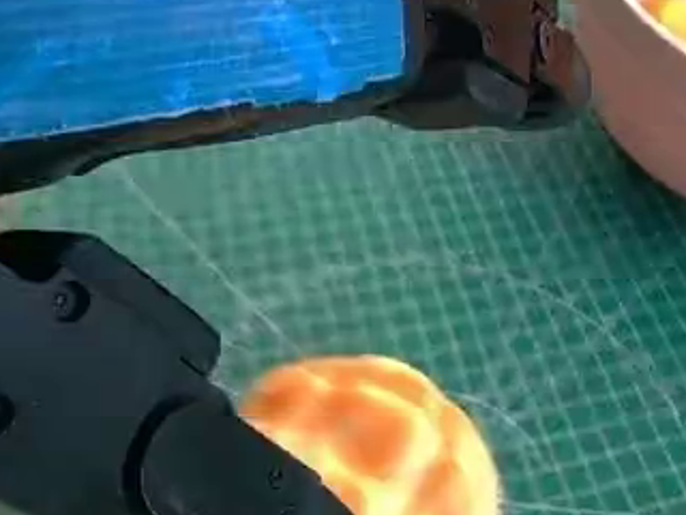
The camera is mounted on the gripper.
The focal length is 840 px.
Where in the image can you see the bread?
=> x=391, y=471
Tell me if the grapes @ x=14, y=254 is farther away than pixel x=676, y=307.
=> The camera can't see the grapes from here.
